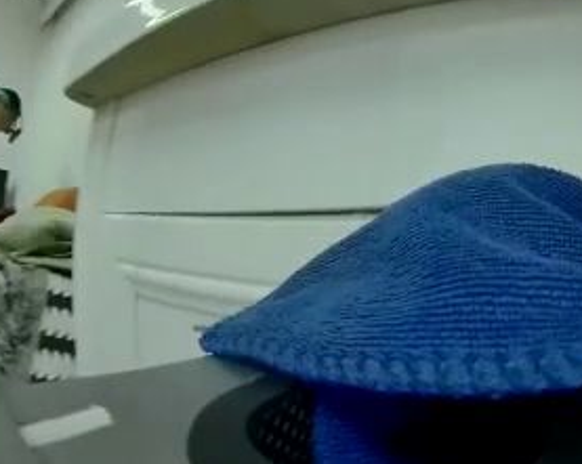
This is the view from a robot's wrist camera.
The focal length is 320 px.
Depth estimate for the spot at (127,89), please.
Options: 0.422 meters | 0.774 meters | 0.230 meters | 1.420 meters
0.230 meters

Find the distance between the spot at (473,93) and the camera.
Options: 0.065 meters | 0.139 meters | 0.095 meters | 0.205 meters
0.095 meters

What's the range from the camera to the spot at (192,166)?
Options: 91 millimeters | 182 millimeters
182 millimeters

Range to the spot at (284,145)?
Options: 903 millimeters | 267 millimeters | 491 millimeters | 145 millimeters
145 millimeters

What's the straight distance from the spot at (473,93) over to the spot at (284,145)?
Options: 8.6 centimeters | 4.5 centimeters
8.6 centimeters

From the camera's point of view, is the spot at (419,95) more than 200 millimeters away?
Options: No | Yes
No

